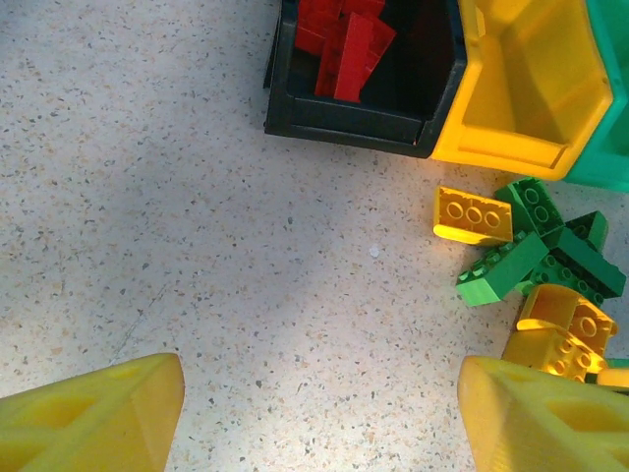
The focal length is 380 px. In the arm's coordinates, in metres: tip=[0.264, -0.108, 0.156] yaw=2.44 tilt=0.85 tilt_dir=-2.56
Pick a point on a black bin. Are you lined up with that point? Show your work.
Black bin: at (407, 95)
Where the gripper would land if lowered straight down: (243, 371)
Error right in the image ~ 0.109 m
Error up in the image ~ 0.202 m
Image right, in the arm's axes = (cos(yaw), sin(yaw)) = (cos(2.44), sin(2.44)) = (-0.764, 0.645)
Image up, in the arm's axes = (-sin(yaw), cos(yaw)) = (-0.645, -0.764)
Move = error right * image right + error up * image up = 0.109 * (-0.764, 0.645) + 0.202 * (-0.645, -0.764) = (-0.214, -0.084) m
Target = tip + move = (0.264, -0.108) + (-0.214, -0.084) = (0.050, -0.192) m
Length of the move = sqrt((-0.214)**2 + (-0.084)**2) = 0.230 m
Lined up (within 0.02 m)? 0.230 >= 0.02, so no
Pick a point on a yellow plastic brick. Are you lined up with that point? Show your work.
Yellow plastic brick: at (468, 218)
Where the gripper would land if lowered straight down: (243, 371)
Error right in the image ~ 0.152 m
Error up in the image ~ 0.106 m
Image right, in the arm's axes = (cos(yaw), sin(yaw)) = (cos(2.44), sin(2.44)) = (-0.764, 0.645)
Image up, in the arm's axes = (-sin(yaw), cos(yaw)) = (-0.645, -0.764)
Move = error right * image right + error up * image up = 0.152 * (-0.764, 0.645) + 0.106 * (-0.645, -0.764) = (-0.184, 0.017) m
Target = tip + move = (0.264, -0.108) + (-0.184, 0.017) = (0.080, -0.091) m
Length of the move = sqrt((-0.184)**2 + 0.017**2) = 0.185 m
Lined up (within 0.02 m)? 0.185 >= 0.02, so no
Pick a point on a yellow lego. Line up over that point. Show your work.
Yellow lego: at (555, 307)
Where the gripper would land if lowered straight down: (243, 371)
Error right in the image ~ 0.204 m
Error up in the image ~ 0.042 m
Image right, in the arm's axes = (cos(yaw), sin(yaw)) = (cos(2.44), sin(2.44)) = (-0.764, 0.645)
Image up, in the arm's axes = (-sin(yaw), cos(yaw)) = (-0.645, -0.764)
Move = error right * image right + error up * image up = 0.204 * (-0.764, 0.645) + 0.042 * (-0.645, -0.764) = (-0.183, 0.099) m
Target = tip + move = (0.264, -0.108) + (-0.183, 0.099) = (0.081, -0.009) m
Length of the move = sqrt((-0.183)**2 + 0.099**2) = 0.208 m
Lined up to begin with (within 0.02 m)? 0.208 >= 0.02, so no
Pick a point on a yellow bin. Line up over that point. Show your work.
Yellow bin: at (534, 97)
Where the gripper would land if lowered straight down: (243, 371)
Error right in the image ~ 0.230 m
Error up in the image ~ 0.224 m
Image right, in the arm's axes = (cos(yaw), sin(yaw)) = (cos(2.44), sin(2.44)) = (-0.764, 0.645)
Image up, in the arm's axes = (-sin(yaw), cos(yaw)) = (-0.645, -0.764)
Move = error right * image right + error up * image up = 0.230 * (-0.764, 0.645) + 0.224 * (-0.645, -0.764) = (-0.320, -0.023) m
Target = tip + move = (0.264, -0.108) + (-0.320, -0.023) = (-0.056, -0.131) m
Length of the move = sqrt((-0.320)**2 + (-0.023)**2) = 0.321 m
Lined up to begin with (within 0.02 m)? 0.321 >= 0.02, so no
